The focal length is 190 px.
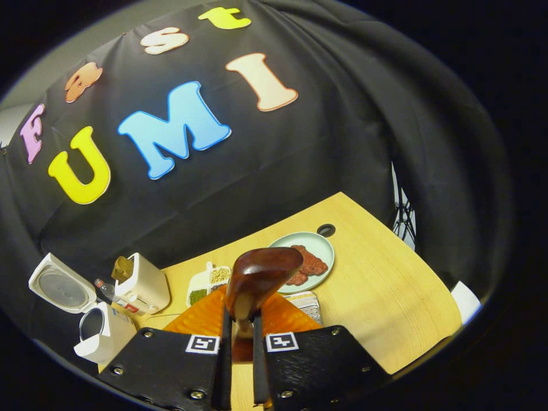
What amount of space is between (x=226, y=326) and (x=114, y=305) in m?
0.919

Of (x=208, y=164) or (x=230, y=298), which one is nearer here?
(x=230, y=298)

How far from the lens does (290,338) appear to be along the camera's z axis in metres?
0.064

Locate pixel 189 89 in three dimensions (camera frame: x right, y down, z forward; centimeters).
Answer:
(-27.2, -47.2, 47.6)

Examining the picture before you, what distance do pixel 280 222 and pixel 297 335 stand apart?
1.905 feet

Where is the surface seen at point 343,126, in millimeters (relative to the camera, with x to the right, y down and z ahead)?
(281, -339, 614)

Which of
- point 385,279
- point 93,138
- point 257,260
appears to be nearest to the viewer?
point 257,260

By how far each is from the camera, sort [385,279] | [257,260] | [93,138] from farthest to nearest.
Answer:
1. [93,138]
2. [385,279]
3. [257,260]

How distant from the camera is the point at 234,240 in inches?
30.02

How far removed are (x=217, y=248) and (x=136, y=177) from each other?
0.475 m

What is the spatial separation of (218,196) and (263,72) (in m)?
0.573

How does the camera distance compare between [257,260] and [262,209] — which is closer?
[257,260]

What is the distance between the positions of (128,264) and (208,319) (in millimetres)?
573

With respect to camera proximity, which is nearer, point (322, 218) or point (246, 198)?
point (322, 218)

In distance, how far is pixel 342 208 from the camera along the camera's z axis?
58.1 cm

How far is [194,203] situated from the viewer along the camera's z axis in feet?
2.135

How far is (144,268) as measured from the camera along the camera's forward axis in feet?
1.529

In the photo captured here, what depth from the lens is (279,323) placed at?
85mm

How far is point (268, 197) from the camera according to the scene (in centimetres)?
71.8

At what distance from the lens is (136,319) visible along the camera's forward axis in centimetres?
40.0

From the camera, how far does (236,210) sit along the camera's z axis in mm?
707

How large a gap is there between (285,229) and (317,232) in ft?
0.376

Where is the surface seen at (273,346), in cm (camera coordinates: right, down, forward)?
(0.4, 7.0, 5.8)
